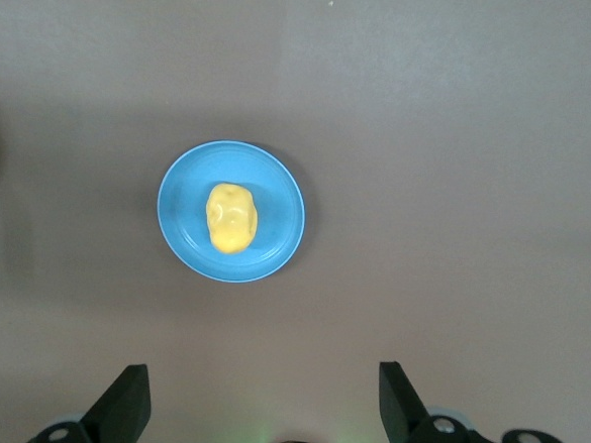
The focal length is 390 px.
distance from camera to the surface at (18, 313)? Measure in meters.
0.621 m

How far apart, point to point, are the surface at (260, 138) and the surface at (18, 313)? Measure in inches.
19.3 in

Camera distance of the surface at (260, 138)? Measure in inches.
20.1 in

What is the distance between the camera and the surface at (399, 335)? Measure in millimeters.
592 mm

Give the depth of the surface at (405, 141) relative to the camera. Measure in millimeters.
500 mm

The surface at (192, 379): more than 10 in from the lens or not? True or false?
true

